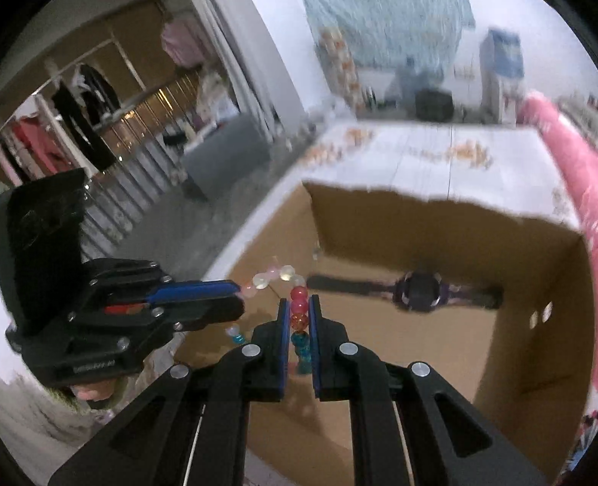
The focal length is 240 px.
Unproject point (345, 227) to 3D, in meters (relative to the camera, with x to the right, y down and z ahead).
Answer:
(0.055, -0.018, 0.274)

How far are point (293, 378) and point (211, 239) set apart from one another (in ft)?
3.928

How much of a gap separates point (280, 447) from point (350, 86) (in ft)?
6.831

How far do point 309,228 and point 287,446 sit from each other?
0.248 metres

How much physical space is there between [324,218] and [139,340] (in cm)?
23.7

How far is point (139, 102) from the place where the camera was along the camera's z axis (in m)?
1.701

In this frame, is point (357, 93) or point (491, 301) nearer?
point (491, 301)

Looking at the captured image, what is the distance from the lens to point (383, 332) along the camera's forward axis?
222mm

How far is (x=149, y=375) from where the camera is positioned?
0.280 meters

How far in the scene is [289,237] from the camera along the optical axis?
25.1cm

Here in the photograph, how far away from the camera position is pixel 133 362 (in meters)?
0.079

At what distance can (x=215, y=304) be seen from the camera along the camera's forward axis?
12.5cm

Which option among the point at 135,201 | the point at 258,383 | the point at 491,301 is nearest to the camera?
the point at 258,383

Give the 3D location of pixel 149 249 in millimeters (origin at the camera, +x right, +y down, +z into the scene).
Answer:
(-1144, 43, 1547)

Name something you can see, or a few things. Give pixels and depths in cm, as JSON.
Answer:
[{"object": "open box", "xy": [445, 225], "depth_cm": 18.9}, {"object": "watch", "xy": [418, 291], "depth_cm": 22.2}]

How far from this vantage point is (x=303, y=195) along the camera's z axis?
0.829 ft

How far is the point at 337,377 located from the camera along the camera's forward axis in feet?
0.230

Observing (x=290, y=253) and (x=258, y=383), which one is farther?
(x=290, y=253)
